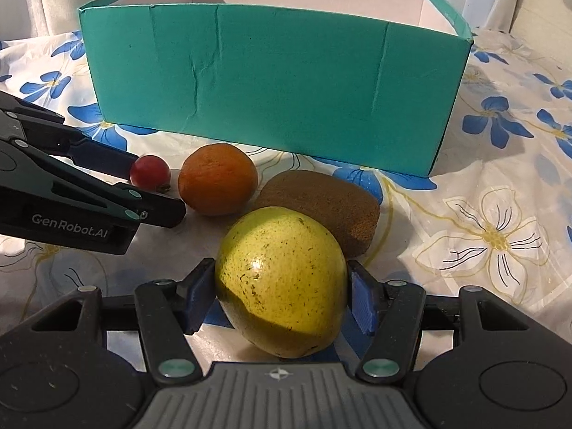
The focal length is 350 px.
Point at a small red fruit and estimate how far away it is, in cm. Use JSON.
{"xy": [150, 170], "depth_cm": 21.1}
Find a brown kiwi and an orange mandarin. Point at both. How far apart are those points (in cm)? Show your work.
Brown kiwi: pixel (330, 205), depth ≈ 17.1 cm
Orange mandarin: pixel (217, 178), depth ≈ 19.1 cm
Difference in the image plane ≈ 6.1 cm
Depth difference = 19.1 - 17.1 = 2.0 cm
Distance = sqrt(difference in the image plane^2 + depth difference^2) = sqrt(6.1^2 + 2.0^2) = 6.4 cm
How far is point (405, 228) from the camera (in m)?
0.207
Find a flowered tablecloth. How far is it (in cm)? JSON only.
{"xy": [530, 196], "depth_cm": 23.1}
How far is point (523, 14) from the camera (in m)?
0.526
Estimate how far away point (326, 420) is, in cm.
4.4
